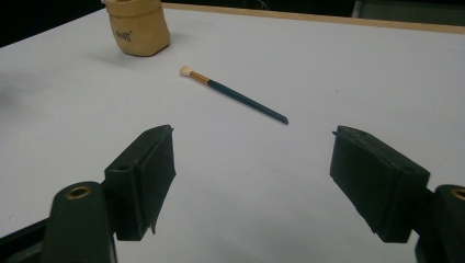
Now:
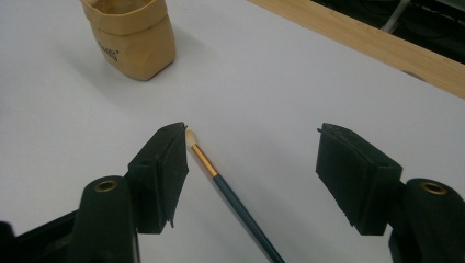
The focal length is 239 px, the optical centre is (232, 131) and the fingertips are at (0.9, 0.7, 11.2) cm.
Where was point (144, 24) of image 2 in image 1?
[148, 8]
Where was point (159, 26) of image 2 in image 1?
[157, 13]
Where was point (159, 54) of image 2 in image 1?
[159, 34]
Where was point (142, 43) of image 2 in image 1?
[147, 23]
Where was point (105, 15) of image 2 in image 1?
[123, 1]
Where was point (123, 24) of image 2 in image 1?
[134, 7]
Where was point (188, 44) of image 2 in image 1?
[179, 36]
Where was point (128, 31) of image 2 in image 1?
[138, 12]
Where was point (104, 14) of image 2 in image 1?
[122, 1]
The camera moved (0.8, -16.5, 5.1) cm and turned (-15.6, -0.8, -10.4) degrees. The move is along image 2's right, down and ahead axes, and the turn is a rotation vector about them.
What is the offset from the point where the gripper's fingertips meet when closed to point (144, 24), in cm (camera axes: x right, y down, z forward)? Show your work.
In image 1: (148, 8)
Lens distortion: small
Without the rotation = (148, 8) rotated by (15.6, 0.8, 10.4) degrees = (169, -107)
Shift in y = -107 - 24 = -131 px
Pixels from centre = -107 - 131 = -238 px
Depth = (focal length * move down - pixels from centre * move ahead) / shift = (239 * (-16.5) - (-238) * 5.1) / (-131) = (-3943.5 - (-1213.8)) / (-131) = -2729.7 / (-131) = 20.8 cm
Right of the camera = (x - centre x) * depth / focal length = (144 - 232) * 20.8 / 239 = -7.7 cm
Down from the camera = (y - centre y) * depth / focal length = (24 - 131) * 20.8 / 239 = -9.3 cm
Offset = (right, down, depth) - fingertips = (-7.7, -9.3, 20.8) - (0.9, 0.7, 11.2) = (-8.6, -10.0, 9.6) cm
Between the fingers? no
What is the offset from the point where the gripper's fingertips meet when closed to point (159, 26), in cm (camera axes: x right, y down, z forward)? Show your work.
In image 1: (157, 13)
Lens distortion: small
Without the rotation = (157, 13) rotated by (15.6, 0.8, 10.4) degrees = (179, -97)
Shift in y = -97 - 26 = -123 px
Pixels from centre = -97 - 131 = -228 px
Depth = (focal length * move down - pixels from centre * move ahead) / shift = (239 * (-16.5) - (-228) * 5.1) / (-123) = (-3943.5 - (-1162.8)) / (-123) = -2780.7 / (-123) = 22.6 cm
Right of the camera = (x - centre x) * depth / focal length = (159 - 232) * 22.6 / 239 = -6.9 cm
Down from the camera = (y - centre y) * depth / focal length = (26 - 131) * 22.6 / 239 = -9.9 cm
Offset = (right, down, depth) - fingertips = (-6.9, -9.9, 22.6) - (0.9, 0.7, 11.2) = (-7.8, -10.6, 11.4) cm
Between the fingers? no
